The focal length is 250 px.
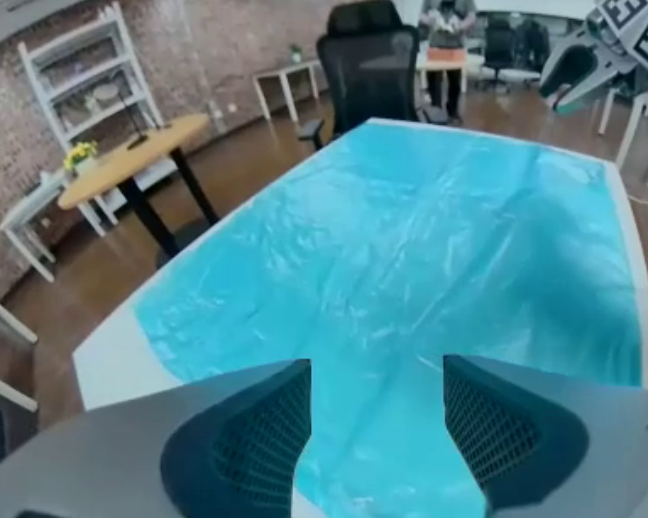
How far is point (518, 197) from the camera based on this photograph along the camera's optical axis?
299mm

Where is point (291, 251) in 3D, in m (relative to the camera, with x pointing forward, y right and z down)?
(0.341, -0.043, -0.010)

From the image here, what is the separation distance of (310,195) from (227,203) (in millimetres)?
1863

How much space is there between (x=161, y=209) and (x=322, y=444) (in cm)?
278.8

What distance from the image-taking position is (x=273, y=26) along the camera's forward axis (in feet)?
10.111

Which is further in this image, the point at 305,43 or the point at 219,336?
the point at 305,43

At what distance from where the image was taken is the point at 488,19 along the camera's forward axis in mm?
2732

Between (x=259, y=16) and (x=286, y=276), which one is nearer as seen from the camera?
(x=286, y=276)

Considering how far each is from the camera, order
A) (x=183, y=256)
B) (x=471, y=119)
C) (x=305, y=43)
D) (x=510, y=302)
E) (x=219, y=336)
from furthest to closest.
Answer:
(x=305, y=43) → (x=471, y=119) → (x=183, y=256) → (x=219, y=336) → (x=510, y=302)

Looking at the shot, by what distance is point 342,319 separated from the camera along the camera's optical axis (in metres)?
0.256

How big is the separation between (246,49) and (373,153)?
13.185ft

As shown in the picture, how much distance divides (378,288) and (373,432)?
5.47 inches

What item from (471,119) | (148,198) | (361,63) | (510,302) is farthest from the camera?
(148,198)

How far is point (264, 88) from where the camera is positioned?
355.2cm

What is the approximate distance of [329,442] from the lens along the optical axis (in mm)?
183

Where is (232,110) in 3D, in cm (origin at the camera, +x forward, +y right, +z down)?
(339.1, -141.9, -213.0)

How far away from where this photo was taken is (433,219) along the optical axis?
315 millimetres

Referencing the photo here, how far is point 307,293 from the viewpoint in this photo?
0.288 m

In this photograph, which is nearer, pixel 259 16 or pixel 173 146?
pixel 173 146

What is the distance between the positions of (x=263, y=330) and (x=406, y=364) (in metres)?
0.148

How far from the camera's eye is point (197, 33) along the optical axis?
250.6 centimetres

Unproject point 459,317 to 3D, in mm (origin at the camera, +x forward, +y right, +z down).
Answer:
(221, 127, 59)

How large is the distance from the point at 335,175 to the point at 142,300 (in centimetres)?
37.0
